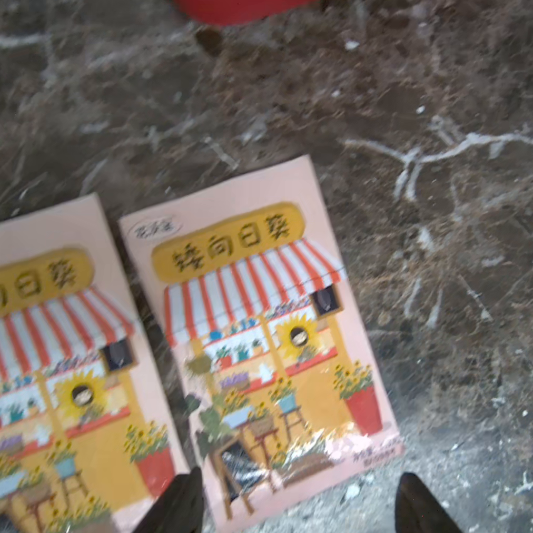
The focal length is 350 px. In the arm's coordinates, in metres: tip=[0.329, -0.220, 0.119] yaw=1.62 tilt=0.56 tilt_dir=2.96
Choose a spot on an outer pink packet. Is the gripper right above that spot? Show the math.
Outer pink packet: at (233, 250)
Spot straight below the gripper: (268, 405)
Offset right in the picture ≈ -0.020 m
Offset up in the picture ≈ 0.082 m
Picture right, in the arm's axes = (cos(yaw), sin(yaw)) = (cos(1.62), sin(1.62)) = (-0.049, 0.999)
Picture up, in the arm's axes = (-sin(yaw), cos(yaw)) = (-0.999, -0.049)
Move = offset right * picture right + offset up * picture up = -0.020 * (-0.049, 0.999) + 0.082 * (-0.999, -0.049) = (-0.081, -0.024) m
New position = tip + move = (0.329, -0.220) + (-0.081, -0.024) = (0.248, -0.244) m
Distance to move = sqrt((-0.081)^2 + (-0.024)^2) = 0.084 m
Lined up (within 0.02 m)? 0.084 >= 0.02, so no
